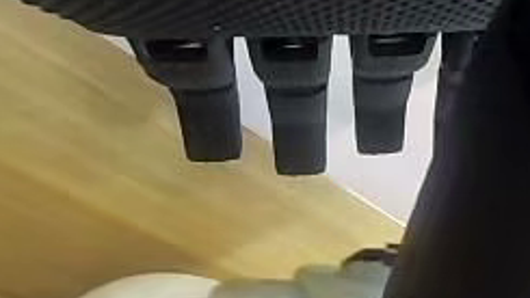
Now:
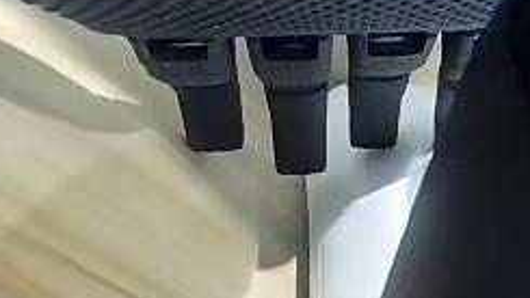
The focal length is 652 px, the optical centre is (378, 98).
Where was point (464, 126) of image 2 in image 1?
on the gripper
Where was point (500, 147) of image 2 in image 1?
on the gripper
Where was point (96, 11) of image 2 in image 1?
on the gripper
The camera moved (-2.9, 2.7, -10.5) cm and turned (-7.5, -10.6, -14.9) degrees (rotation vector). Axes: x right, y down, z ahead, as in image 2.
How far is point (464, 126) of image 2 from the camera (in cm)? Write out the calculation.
In image 1: it moves with the camera, so can't triangulate
Depth by eye ≈ 6.8 cm
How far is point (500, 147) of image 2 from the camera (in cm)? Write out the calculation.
In image 1: it moves with the camera, so can't triangulate
Depth by eye ≈ 6.3 cm
